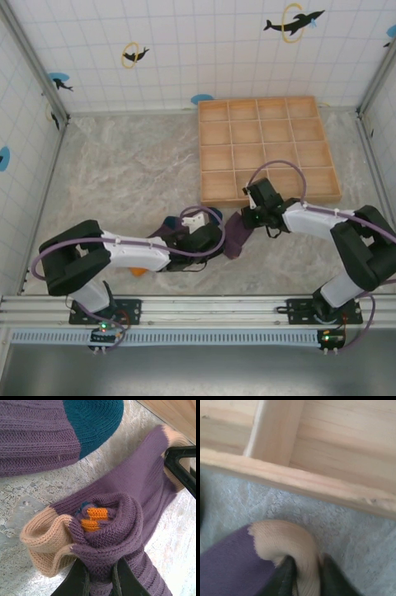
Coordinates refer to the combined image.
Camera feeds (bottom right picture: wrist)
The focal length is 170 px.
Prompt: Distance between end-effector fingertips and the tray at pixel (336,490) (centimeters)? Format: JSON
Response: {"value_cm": 5.6}

